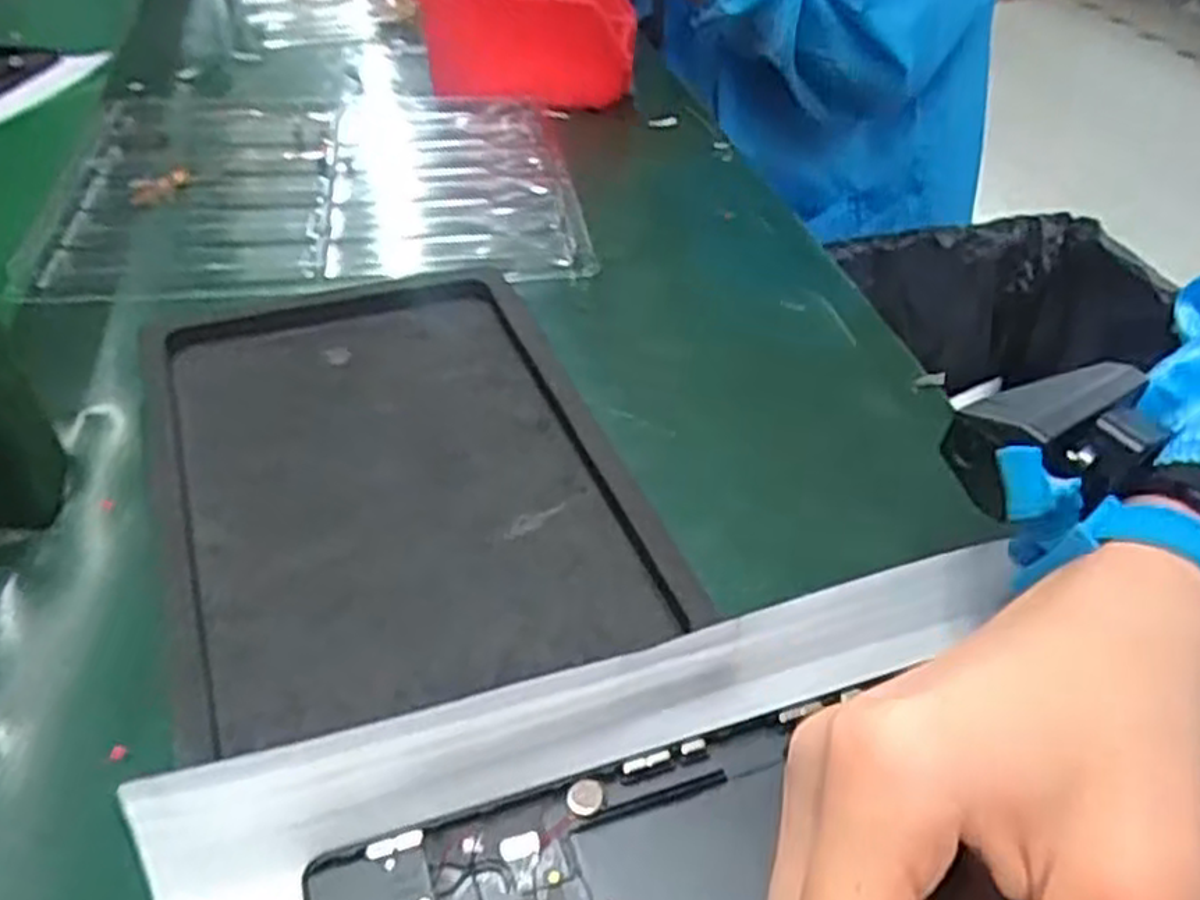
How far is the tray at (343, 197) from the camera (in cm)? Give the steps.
Opposite edges: (12, 267), (600, 267)
True size ≈ 33.3 cm
Size in the image = 600 - 12 = 588 px
Focal length ≈ 960 px
Distance from the camera = focal length * true size / size in the image = 960 * 33.3 / 588 = 54.4 cm
